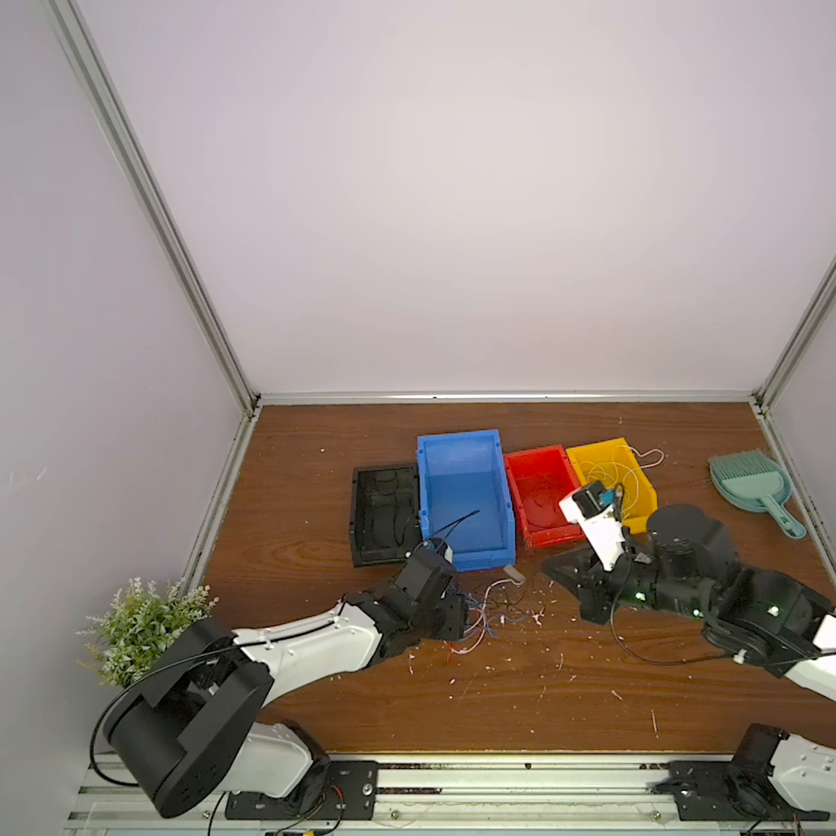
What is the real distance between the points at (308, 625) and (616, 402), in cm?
88.0
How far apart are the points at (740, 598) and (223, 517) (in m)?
0.93
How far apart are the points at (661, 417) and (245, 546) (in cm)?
90.3
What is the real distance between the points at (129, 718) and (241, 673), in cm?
9.7
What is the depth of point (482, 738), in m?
0.80
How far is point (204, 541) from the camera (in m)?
1.07
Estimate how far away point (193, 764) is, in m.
0.42
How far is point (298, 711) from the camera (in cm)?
82.5
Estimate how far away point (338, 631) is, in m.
0.58
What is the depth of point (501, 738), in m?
0.80
